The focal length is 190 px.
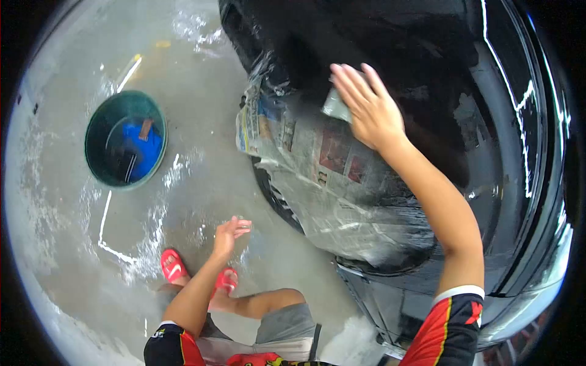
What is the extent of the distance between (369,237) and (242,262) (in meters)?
0.624

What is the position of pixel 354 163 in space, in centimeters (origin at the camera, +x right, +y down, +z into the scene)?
(16.3, -4.4, 46.8)

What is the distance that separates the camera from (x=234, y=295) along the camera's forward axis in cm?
80.4

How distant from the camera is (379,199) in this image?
45.3cm

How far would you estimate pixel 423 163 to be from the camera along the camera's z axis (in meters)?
0.247

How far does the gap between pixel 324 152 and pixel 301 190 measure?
0.216 m

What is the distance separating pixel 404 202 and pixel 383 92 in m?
0.276

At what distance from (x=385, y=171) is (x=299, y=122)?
0.264 metres

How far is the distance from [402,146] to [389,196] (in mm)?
198

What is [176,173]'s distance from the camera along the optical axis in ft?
2.268

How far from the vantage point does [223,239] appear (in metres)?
0.401

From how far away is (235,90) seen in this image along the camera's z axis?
872 millimetres

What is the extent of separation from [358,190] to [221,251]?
383 millimetres

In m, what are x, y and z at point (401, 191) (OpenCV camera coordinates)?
(0.266, 0.026, 0.404)

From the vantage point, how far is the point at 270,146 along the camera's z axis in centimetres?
63.9

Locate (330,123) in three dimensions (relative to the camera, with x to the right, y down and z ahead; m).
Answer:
(0.096, -0.142, 0.445)

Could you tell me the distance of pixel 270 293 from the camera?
58.9 centimetres

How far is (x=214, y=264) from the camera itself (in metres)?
0.353
